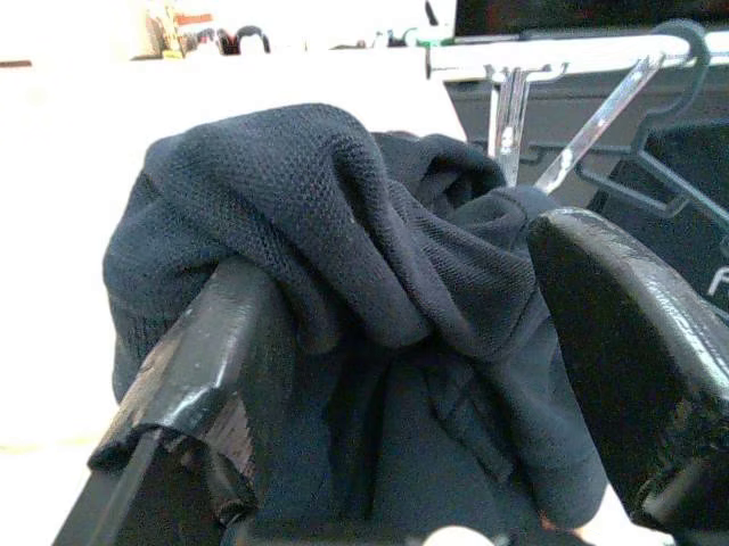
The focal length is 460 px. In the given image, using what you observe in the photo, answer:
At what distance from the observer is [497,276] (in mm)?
109

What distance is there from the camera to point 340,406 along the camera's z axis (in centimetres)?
12.4

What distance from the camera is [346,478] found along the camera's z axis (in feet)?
0.385

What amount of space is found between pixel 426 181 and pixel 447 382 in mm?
64

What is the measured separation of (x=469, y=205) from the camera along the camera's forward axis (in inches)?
5.25

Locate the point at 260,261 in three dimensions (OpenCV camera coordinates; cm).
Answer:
(-1.7, -0.1, 7.5)

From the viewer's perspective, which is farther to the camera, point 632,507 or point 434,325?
point 434,325

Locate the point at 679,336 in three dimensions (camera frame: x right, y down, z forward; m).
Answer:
(0.041, 0.009, 0.059)

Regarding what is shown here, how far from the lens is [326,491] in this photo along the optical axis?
11.5cm

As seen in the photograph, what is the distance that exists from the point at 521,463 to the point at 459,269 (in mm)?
61

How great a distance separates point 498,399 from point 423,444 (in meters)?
0.024

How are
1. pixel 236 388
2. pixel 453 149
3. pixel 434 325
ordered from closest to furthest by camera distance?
pixel 236 388 → pixel 434 325 → pixel 453 149

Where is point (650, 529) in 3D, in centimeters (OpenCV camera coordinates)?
(3.8, 3.5, 6.0)

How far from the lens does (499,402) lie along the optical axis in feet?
0.405

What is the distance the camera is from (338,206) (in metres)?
0.077

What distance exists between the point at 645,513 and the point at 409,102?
0.472m

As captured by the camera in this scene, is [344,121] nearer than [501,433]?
Yes

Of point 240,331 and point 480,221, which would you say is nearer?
point 240,331

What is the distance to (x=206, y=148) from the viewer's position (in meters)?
0.073

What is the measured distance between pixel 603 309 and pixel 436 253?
0.134 feet

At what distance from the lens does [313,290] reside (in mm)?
81

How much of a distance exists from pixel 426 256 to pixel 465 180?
0.223 ft

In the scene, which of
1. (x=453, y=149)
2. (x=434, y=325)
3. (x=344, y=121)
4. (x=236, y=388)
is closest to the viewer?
(x=236, y=388)
